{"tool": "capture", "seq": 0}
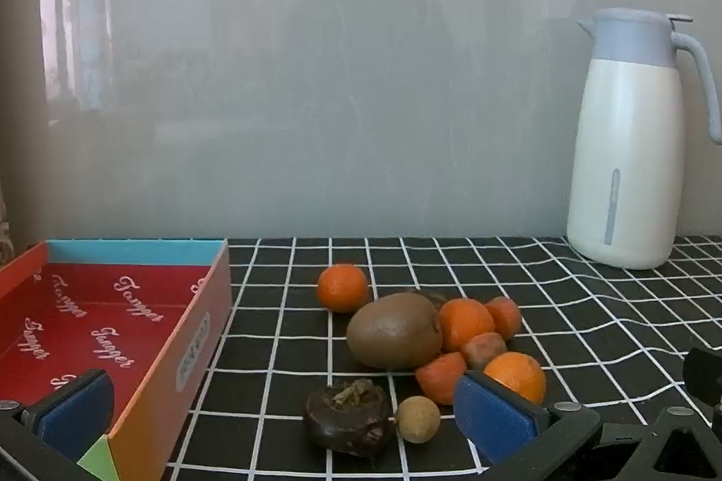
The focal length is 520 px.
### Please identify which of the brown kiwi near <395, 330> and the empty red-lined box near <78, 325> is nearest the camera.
The brown kiwi, it seems.

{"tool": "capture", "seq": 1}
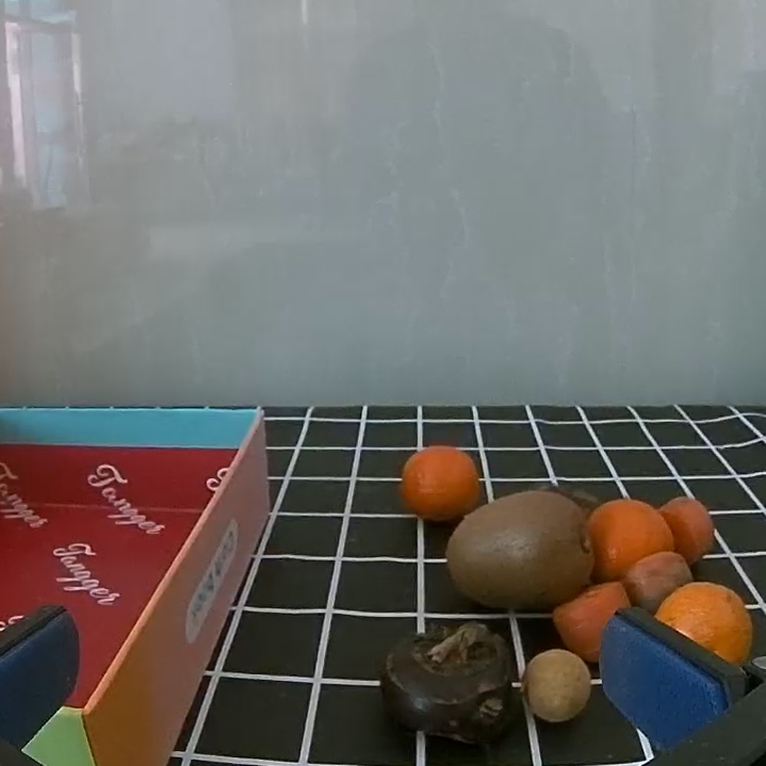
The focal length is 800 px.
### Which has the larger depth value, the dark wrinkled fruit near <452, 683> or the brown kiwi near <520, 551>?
The brown kiwi is farther.

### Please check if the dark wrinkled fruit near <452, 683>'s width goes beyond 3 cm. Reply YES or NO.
YES

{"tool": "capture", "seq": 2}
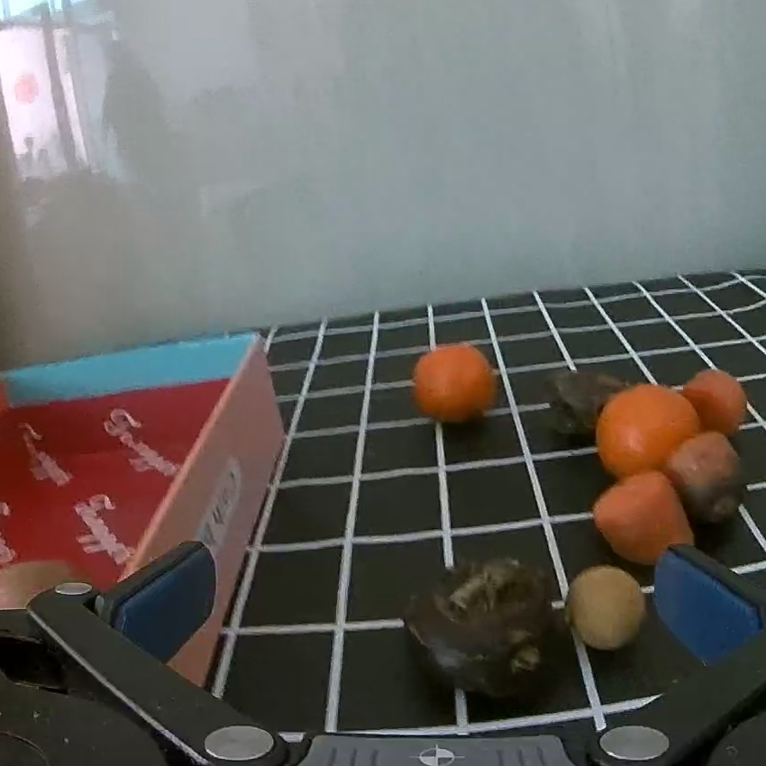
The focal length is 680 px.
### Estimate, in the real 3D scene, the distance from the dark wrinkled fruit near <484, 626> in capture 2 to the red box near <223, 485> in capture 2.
Best guess: 11.4 cm.

